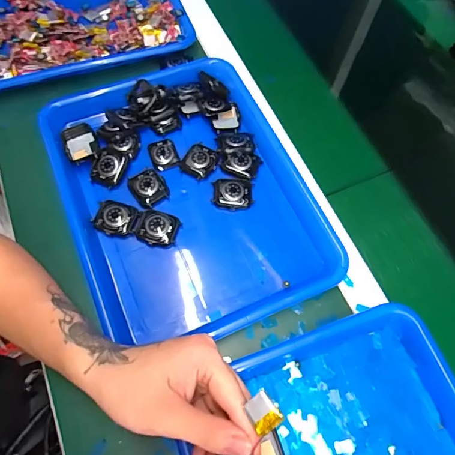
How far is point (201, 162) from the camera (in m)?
0.444
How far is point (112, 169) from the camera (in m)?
0.425
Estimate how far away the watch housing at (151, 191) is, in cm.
42.8
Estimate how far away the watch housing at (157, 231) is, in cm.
41.4
